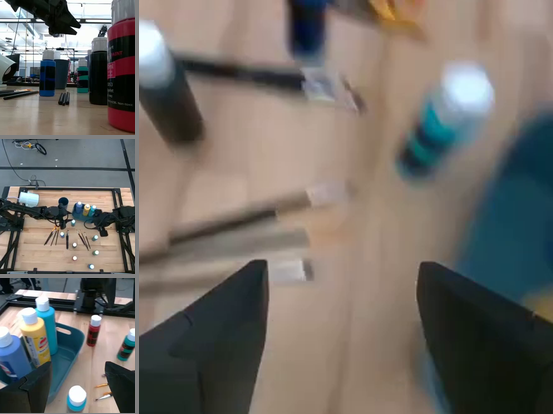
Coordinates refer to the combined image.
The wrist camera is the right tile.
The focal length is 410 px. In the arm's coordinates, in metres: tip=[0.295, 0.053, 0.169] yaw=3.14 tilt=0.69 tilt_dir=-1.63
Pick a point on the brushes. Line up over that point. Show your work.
Brushes: at (242, 219)
Where the gripper would land: (315, 339)
Gap right in the image ≈ -0.053 m
Gap up in the image ≈ 0.083 m
Image right, in the arm's axes = (cos(yaw), sin(yaw)) = (cos(3.14), sin(3.14)) = (-1.000, 0.002)
Image up, in the arm's axes = (-sin(yaw), cos(yaw)) = (-0.002, -1.000)
Move = gap right × image right + gap up × image up = -0.053 × (-1.000, 0.002) + 0.083 × (-0.002, -1.000) = (0.053, -0.083) m
Goal = tip + move = (0.295, 0.053) + (0.053, -0.083) = (0.348, -0.030) m
Length of the move = √(0.053² + (-0.083)²) = 0.098 m
Lined up before the move (within 0.02 m)? 0.098 ≥ 0.02, so no
